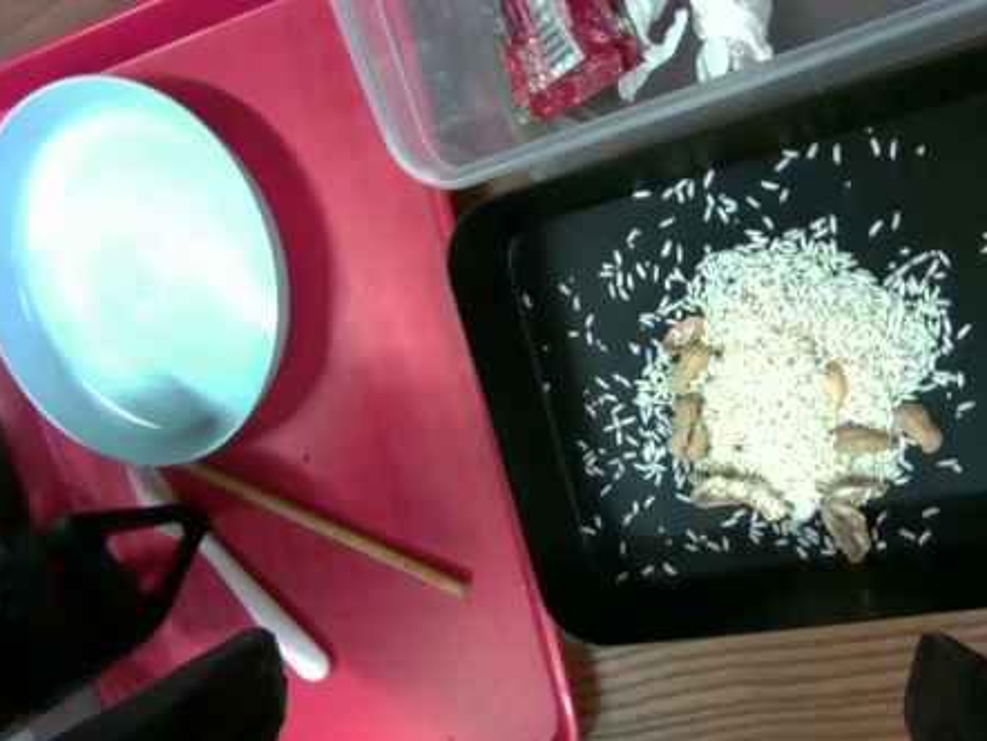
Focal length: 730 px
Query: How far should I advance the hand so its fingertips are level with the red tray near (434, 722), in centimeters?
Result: about 20.4 centimeters
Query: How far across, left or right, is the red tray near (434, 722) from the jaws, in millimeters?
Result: 86 millimeters to the left
